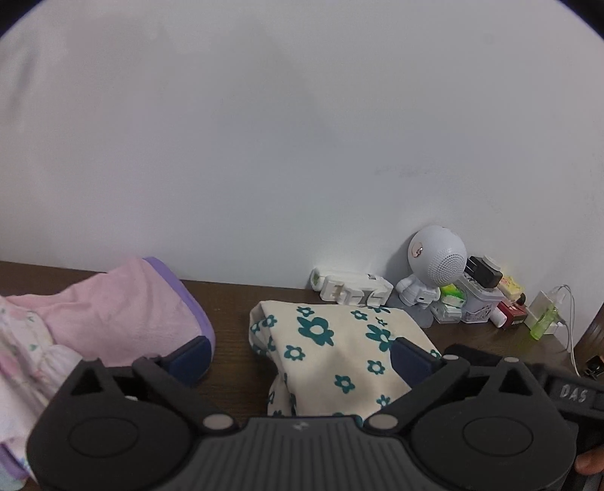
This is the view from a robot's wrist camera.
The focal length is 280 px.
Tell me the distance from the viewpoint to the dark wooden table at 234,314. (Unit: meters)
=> 0.278
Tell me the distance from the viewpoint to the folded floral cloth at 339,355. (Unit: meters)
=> 0.192
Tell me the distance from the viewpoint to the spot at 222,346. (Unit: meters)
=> 0.237
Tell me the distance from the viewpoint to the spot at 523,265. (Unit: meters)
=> 0.533
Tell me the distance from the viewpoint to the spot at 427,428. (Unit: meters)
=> 0.056
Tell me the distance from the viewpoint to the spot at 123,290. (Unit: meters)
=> 0.228
